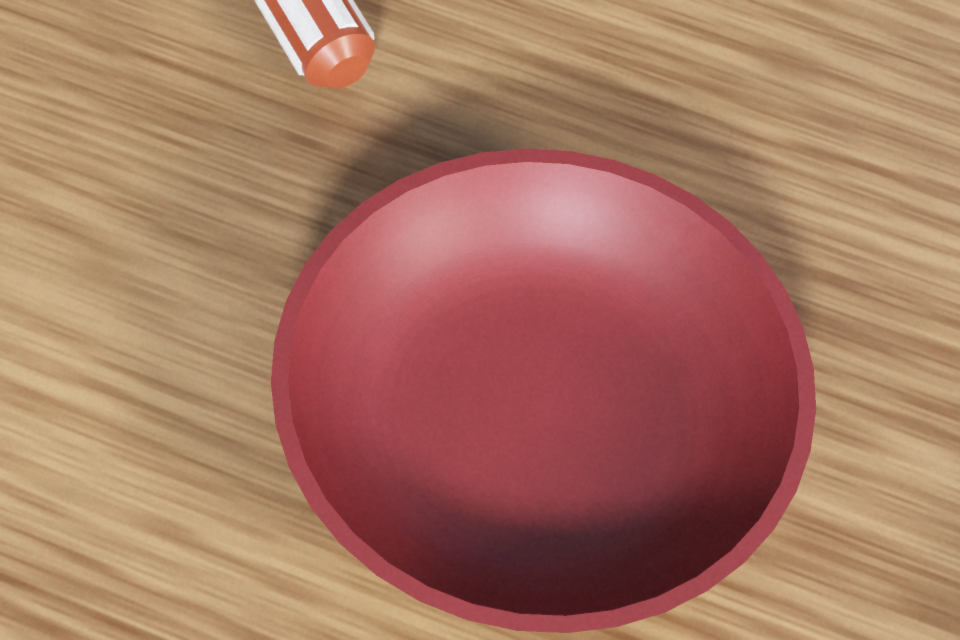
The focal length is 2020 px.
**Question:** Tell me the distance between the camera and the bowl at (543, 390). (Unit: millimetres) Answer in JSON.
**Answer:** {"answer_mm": 370}

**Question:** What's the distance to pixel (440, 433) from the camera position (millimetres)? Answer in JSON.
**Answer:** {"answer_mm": 365}

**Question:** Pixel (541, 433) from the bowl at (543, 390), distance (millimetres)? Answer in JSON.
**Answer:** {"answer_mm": 9}

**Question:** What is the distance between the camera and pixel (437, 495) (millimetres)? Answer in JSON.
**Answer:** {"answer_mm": 359}

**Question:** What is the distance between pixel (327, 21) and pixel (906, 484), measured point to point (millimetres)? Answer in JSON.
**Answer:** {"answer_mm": 141}

